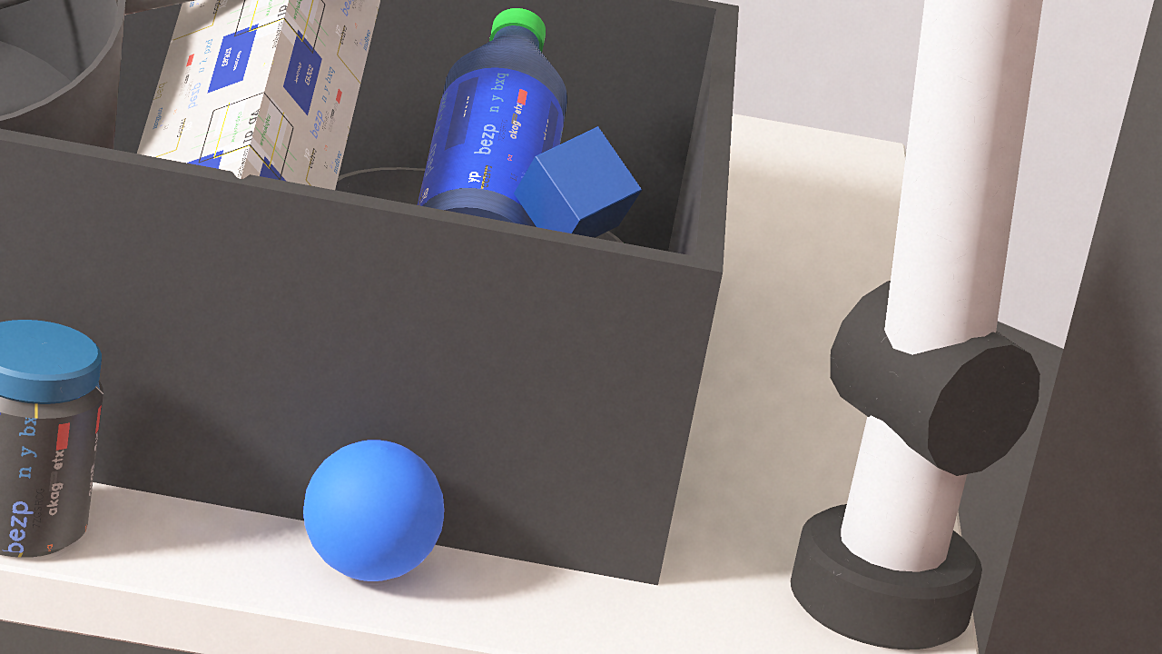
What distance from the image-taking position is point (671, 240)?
73.05 inches

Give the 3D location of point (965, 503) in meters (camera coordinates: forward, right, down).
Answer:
(3.789, 0.467, 0.215)

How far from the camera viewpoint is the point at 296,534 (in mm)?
1514

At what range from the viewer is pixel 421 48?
183.4cm

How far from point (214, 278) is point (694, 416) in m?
0.338

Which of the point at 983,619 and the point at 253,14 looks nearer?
the point at 253,14

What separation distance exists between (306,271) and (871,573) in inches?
12.12

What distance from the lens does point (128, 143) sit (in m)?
1.871

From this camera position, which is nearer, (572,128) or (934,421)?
(934,421)

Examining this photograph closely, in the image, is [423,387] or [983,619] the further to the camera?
[983,619]

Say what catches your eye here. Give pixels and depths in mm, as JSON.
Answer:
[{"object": "ball", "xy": [373, 510], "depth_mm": 1446}]

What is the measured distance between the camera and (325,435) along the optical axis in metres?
1.508

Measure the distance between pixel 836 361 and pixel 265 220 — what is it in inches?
11.10

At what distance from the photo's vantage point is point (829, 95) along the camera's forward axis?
172.67 inches

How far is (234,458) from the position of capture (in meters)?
1.517

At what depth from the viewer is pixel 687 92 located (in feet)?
6.018

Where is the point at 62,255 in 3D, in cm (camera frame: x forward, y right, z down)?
(147.9, -24.6, -3.4)

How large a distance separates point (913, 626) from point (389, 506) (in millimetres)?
263
